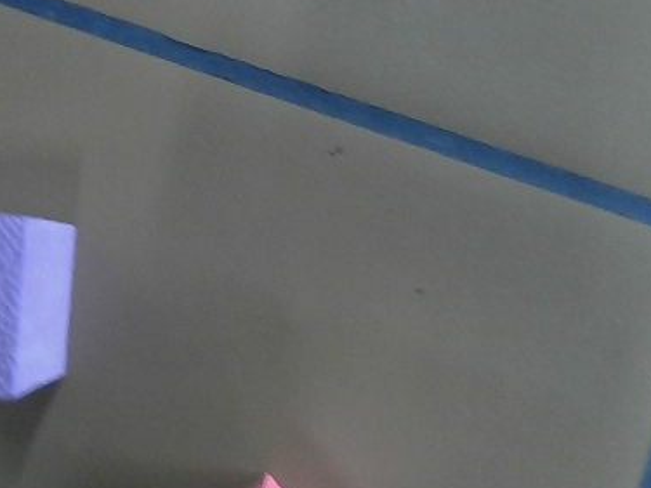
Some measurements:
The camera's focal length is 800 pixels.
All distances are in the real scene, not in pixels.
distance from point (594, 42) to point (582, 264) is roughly 0.090 m
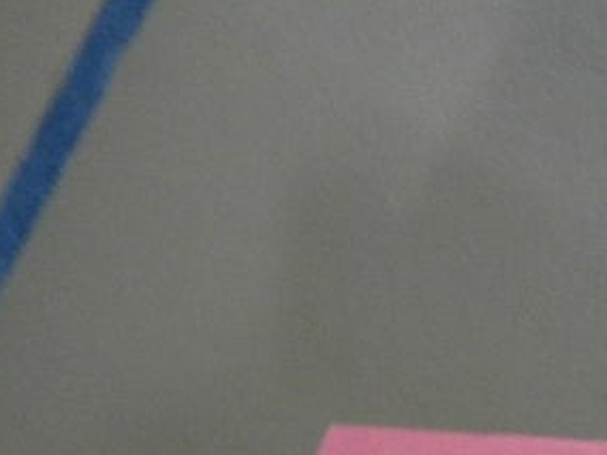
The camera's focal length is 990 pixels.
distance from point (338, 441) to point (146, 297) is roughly 0.096 m
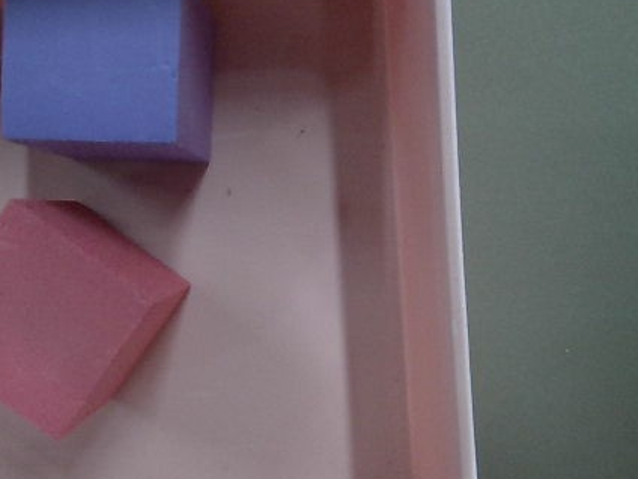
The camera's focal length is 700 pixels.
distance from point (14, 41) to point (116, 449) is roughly 0.172 m
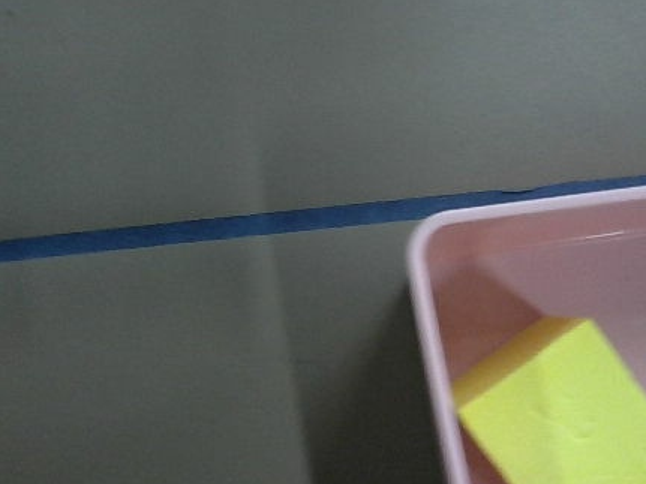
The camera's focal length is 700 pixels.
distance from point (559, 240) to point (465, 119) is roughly 0.070 m
